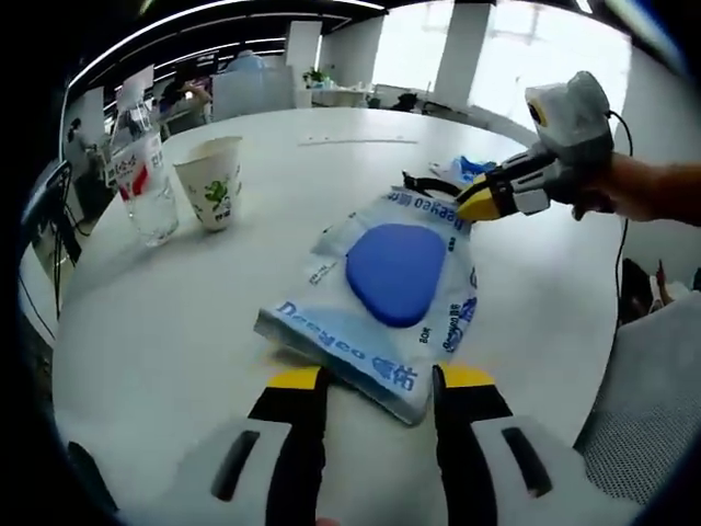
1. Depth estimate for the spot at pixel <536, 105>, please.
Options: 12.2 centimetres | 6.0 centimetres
12.2 centimetres
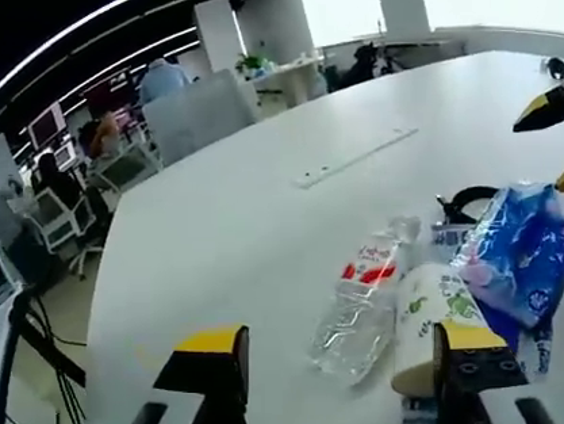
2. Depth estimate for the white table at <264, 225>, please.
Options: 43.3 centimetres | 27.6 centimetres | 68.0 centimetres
43.3 centimetres
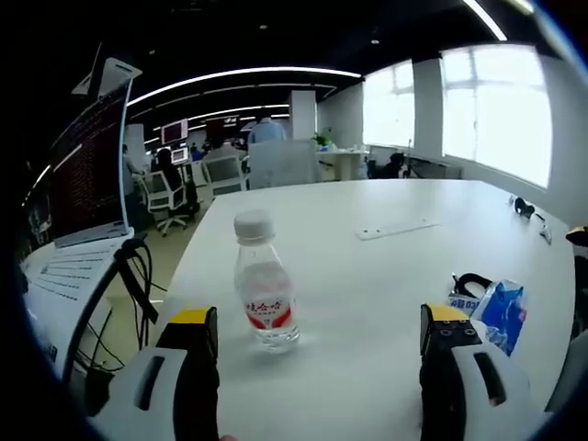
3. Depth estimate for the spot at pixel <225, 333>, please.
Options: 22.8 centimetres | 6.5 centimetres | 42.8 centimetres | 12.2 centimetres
22.8 centimetres
